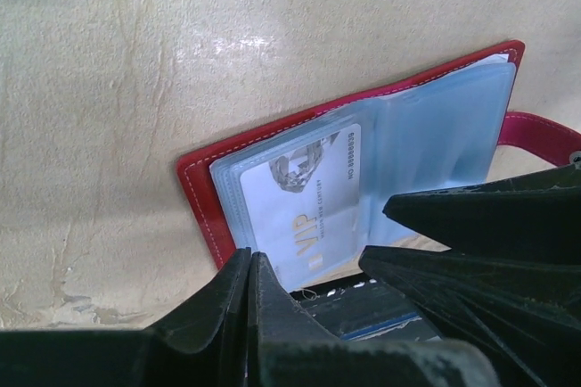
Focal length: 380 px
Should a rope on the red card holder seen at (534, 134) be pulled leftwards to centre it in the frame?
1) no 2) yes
2)
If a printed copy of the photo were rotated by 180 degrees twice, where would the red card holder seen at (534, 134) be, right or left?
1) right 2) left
1)
